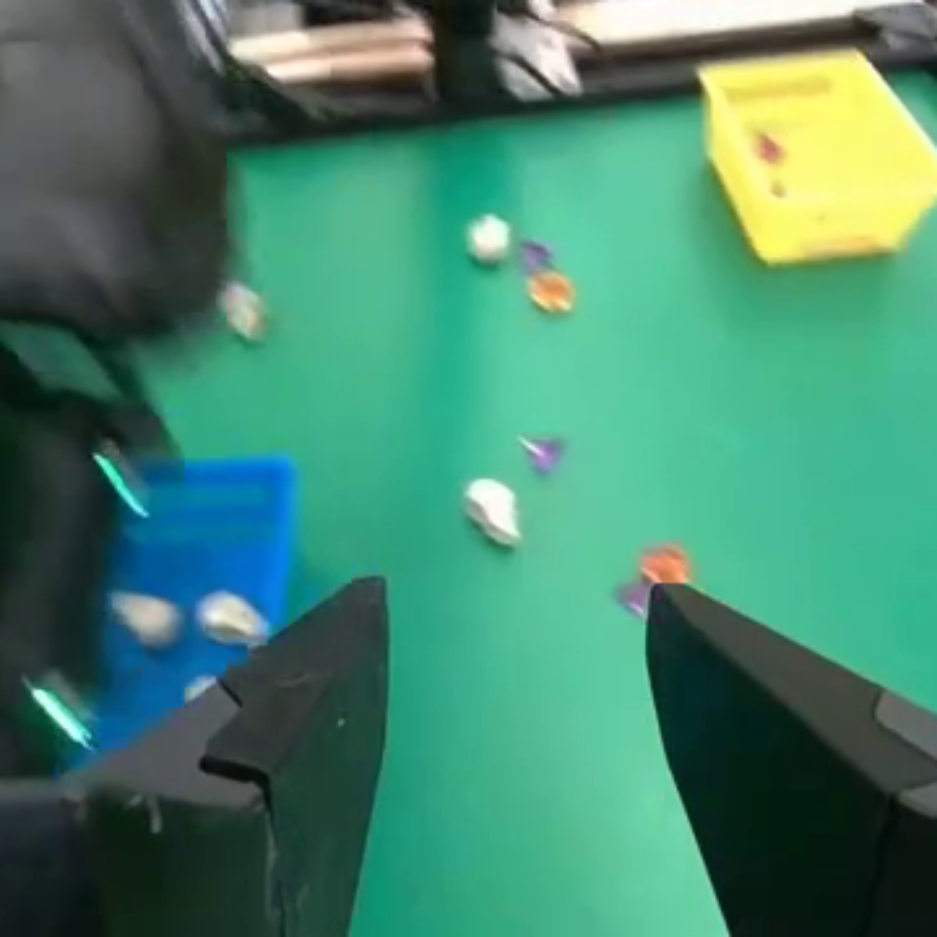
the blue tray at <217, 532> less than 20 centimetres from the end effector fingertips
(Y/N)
N
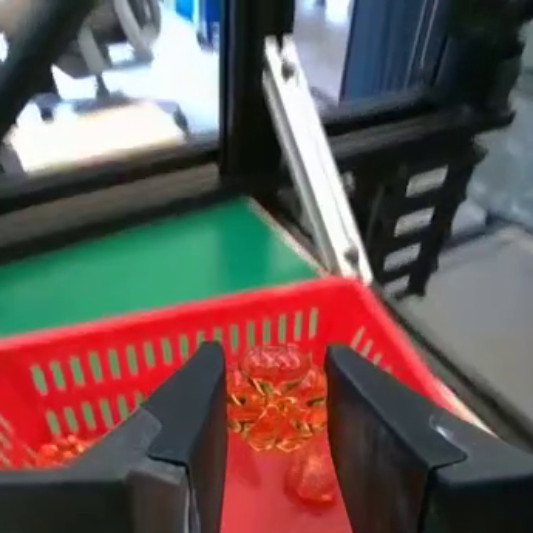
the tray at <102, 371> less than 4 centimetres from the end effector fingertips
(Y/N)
N
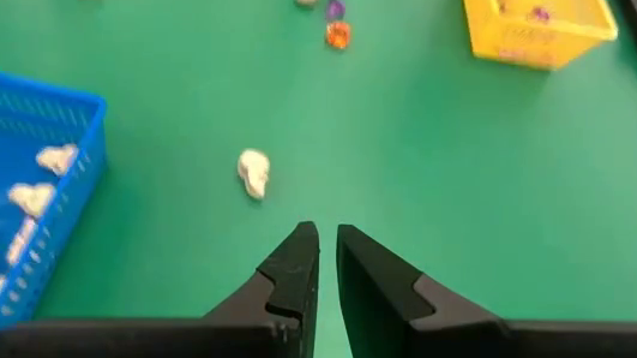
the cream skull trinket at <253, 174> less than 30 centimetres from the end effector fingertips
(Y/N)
Y
